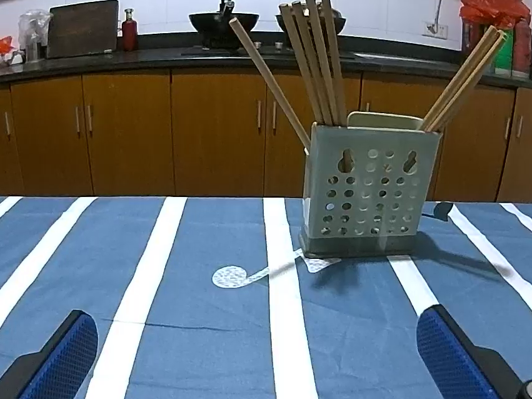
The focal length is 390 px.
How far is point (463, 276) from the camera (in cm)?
37.3
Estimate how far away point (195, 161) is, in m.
1.601
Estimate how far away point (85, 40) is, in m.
1.823
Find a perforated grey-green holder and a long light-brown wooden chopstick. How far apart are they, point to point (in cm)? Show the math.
Perforated grey-green holder: pixel (368, 174), depth ~ 37.1 cm
Long light-brown wooden chopstick: pixel (284, 7), depth ~ 27.0 cm
Difference across the image ~ 15.1 cm
Depth difference = 37.1 - 27.0 = 10.1 cm
Straight-line distance = sqrt(difference across the image**2 + depth difference**2) = sqrt(15.1**2 + 10.1**2) = 18.2 cm
